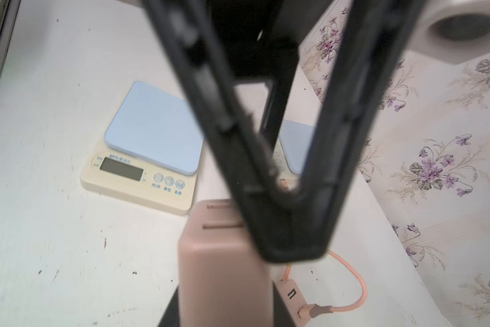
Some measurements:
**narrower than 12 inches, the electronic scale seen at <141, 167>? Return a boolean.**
True

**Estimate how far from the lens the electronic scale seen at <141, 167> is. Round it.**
Depth: 12 inches.

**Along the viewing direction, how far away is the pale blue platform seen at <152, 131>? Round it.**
It's roughly 13 inches from the lens.

